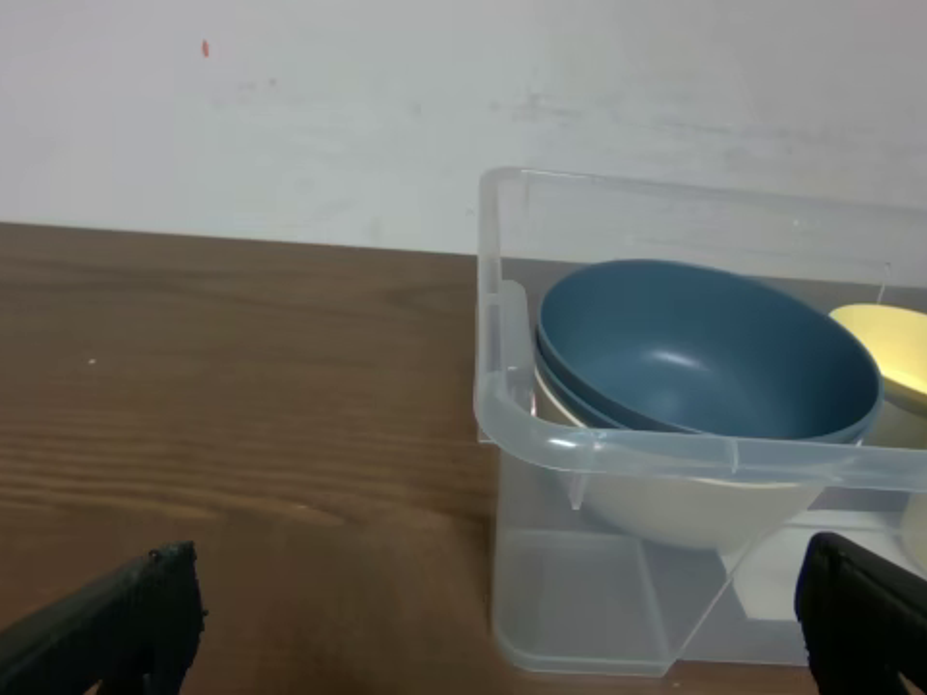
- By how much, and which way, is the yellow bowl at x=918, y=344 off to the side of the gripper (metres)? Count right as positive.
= 0.286
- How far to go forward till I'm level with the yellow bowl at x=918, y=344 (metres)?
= 0.300
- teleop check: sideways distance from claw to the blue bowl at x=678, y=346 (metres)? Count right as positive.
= 0.117
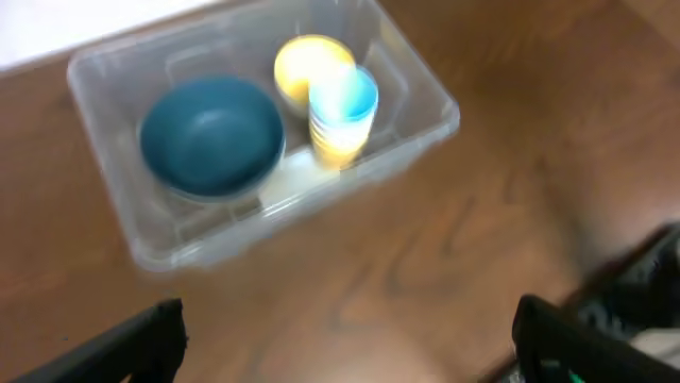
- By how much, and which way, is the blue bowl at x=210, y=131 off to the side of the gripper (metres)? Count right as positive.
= -0.178
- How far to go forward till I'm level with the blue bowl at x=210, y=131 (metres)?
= 0.387
